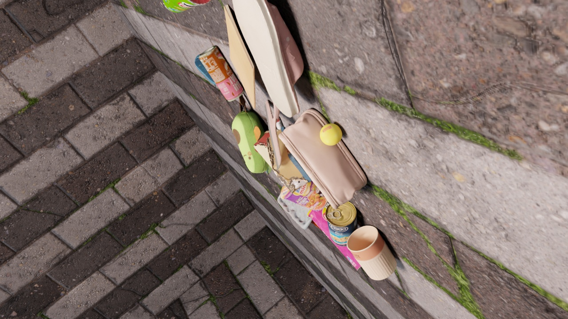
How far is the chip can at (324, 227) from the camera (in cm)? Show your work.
Edges: (319, 210), (356, 269)
True size across the line of sight ≈ 19.9 cm
Size in pixels = √((356 - 319)² + (269 - 210)²) = 70 px
Focal length ≈ 410 px
Depth = focal length · true size / size in pixels = 410 · 19.9 / 70 = 116.6 cm
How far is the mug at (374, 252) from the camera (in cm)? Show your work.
Edges: (356, 229), (388, 277)
True size across the line of sight ≈ 14.1 cm
Size in pixels = √((388 - 356)² + (277 - 229)²) = 58 px
Depth = focal length · true size / size in pixels = 410 · 14.1 / 58 = 99.7 cm
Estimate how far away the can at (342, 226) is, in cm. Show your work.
Edges: (345, 202), (345, 245)
True size across the line of sight ≈ 10.9 cm
Size in pixels = 245 - 202 = 43 px
Depth = focal length · true size / size in pixels = 410 · 10.9 / 43 = 103.9 cm
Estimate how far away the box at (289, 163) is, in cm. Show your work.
Edges: (264, 132), (305, 184)
True size across the line of sight ≈ 15.4 cm
Size in pixels = √((305 - 264)² + (184 - 132)²) = 66 px
Depth = focal length · true size / size in pixels = 410 · 15.4 / 66 = 95.7 cm
